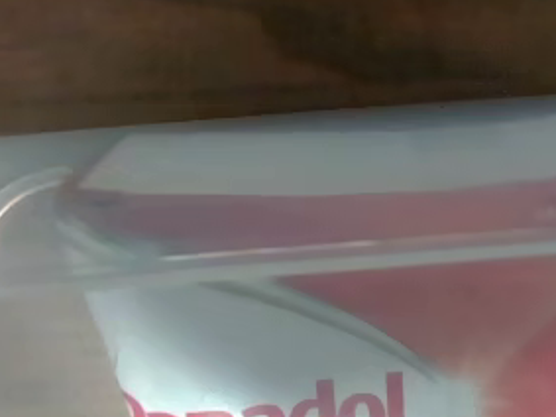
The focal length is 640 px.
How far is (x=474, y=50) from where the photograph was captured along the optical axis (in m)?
0.101

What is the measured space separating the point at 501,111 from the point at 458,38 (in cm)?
1.3

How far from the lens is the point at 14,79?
0.111 meters

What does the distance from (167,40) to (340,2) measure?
0.027m

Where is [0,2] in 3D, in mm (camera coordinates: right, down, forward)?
(-40, -30, 107)

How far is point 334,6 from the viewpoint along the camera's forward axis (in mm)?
101

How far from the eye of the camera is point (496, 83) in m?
0.103

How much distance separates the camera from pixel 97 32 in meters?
0.107

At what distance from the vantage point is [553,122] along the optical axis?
0.313 ft

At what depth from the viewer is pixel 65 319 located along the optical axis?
0.404 ft

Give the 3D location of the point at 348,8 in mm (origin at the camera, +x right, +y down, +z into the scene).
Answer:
(11, -31, 101)

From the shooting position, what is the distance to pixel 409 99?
105mm

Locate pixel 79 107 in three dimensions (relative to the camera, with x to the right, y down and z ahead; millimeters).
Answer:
(-31, -16, 111)

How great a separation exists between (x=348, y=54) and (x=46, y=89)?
4.8 cm

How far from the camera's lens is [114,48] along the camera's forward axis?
10.7 centimetres

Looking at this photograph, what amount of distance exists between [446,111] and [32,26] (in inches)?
2.56

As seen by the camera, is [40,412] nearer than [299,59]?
No

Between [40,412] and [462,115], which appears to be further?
[40,412]

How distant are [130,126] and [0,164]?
2.1cm

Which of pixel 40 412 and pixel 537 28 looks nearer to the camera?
pixel 537 28
